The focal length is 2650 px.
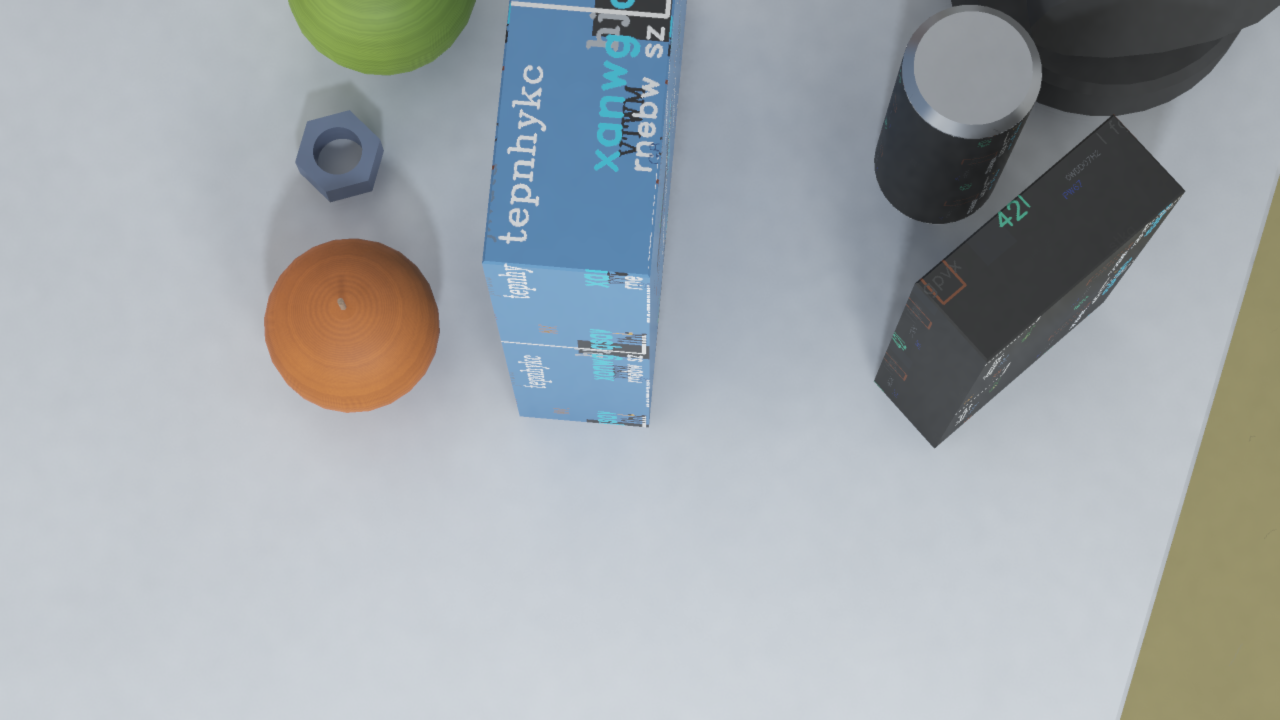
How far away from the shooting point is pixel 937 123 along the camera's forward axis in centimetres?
100.1

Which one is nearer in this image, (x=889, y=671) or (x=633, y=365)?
(x=633, y=365)

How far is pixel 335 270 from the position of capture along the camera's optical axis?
105.9cm

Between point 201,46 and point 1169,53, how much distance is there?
0.41 m

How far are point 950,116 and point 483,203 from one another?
0.23 metres

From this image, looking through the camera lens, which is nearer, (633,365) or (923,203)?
(633,365)

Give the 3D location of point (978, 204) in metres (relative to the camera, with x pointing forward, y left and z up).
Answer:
(1.112, -0.142, 0.065)

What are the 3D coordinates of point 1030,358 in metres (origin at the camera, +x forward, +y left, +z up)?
(1.079, -0.159, 0.001)

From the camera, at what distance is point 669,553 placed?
1.10 meters

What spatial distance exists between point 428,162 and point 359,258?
0.282 feet

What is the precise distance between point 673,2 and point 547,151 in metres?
0.07

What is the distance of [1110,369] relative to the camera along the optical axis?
1.11 m

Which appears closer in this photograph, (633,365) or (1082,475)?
(633,365)

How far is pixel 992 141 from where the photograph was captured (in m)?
1.01

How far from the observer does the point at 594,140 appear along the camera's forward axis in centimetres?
86.1

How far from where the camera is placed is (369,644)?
3.581ft

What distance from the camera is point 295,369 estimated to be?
1.06 m
